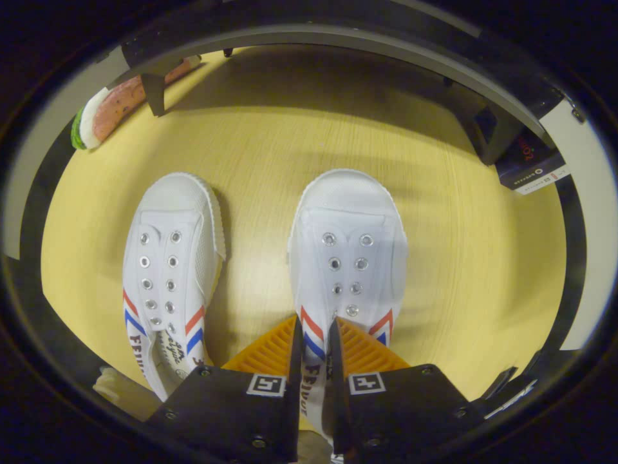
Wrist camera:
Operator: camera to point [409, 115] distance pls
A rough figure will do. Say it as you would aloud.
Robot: twenty-one centimetres
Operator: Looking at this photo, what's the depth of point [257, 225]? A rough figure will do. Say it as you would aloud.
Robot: sixteen centimetres
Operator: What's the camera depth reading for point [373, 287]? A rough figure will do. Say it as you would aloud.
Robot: thirteen centimetres
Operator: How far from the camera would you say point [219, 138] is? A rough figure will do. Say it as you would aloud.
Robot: eighteen centimetres
